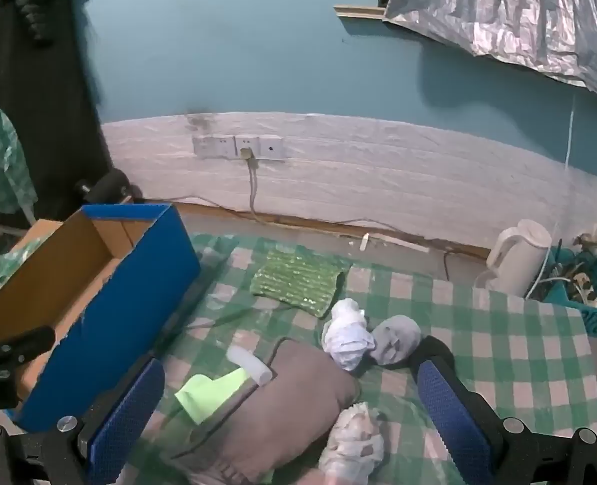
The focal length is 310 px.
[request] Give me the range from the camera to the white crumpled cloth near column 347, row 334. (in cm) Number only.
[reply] 30.8
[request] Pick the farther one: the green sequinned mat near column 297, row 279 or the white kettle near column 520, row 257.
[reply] white kettle
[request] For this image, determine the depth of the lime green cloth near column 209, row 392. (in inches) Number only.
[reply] 11.6
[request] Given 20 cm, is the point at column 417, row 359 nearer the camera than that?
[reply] no
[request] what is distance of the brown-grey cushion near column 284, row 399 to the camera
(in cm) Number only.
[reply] 26.1
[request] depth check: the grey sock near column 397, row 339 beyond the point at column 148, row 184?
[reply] no
